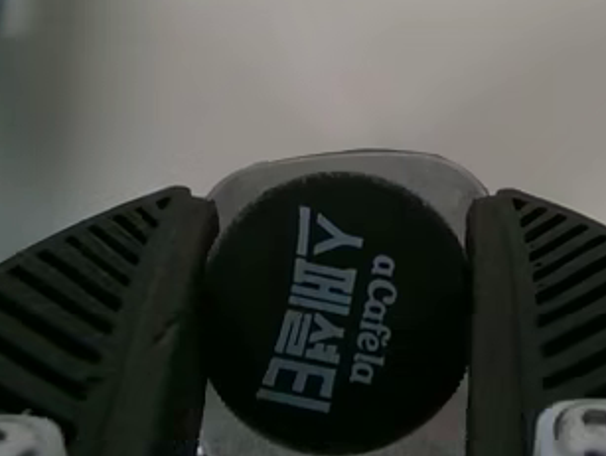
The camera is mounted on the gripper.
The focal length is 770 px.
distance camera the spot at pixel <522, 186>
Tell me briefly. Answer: I'd estimate 27.3 cm.
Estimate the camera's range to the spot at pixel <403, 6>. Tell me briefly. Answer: It's about 28.5 cm away.
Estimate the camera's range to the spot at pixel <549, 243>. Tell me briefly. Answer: Maybe 10.7 cm.
